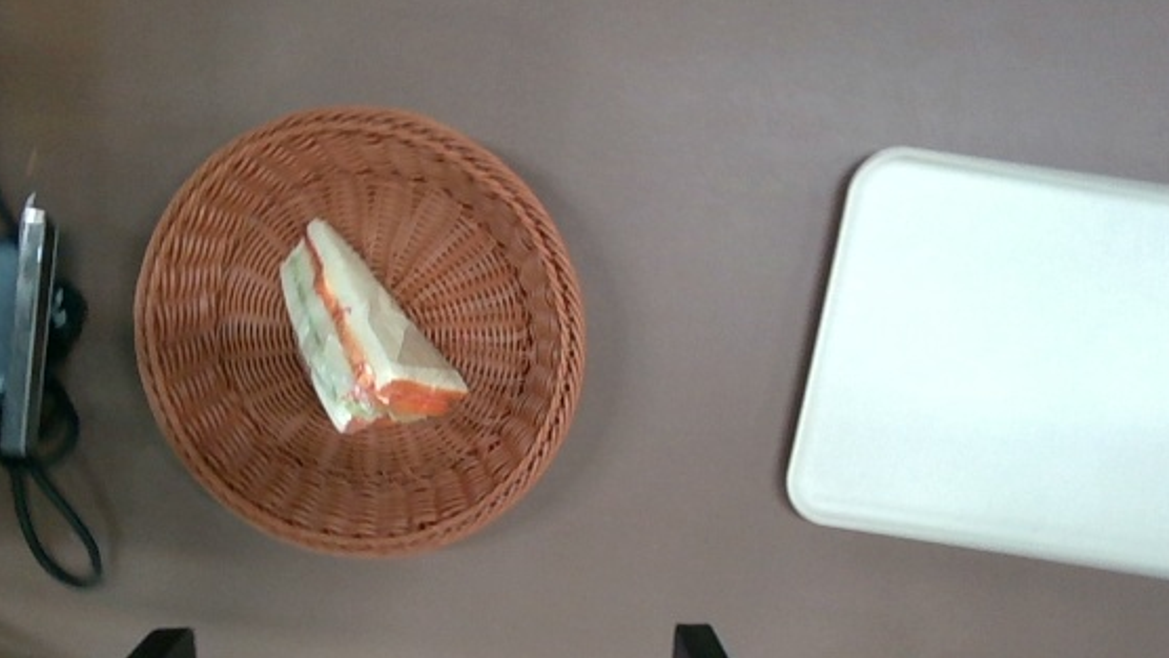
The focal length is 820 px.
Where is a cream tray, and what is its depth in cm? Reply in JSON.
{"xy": [1018, 368], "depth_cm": 57.3}
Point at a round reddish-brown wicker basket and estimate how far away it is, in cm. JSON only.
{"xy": [232, 419], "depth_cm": 57.1}
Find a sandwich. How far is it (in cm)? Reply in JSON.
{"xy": [364, 333], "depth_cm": 47.0}
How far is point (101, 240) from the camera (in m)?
0.57
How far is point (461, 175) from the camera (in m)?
0.52
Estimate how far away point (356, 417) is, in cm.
46.0
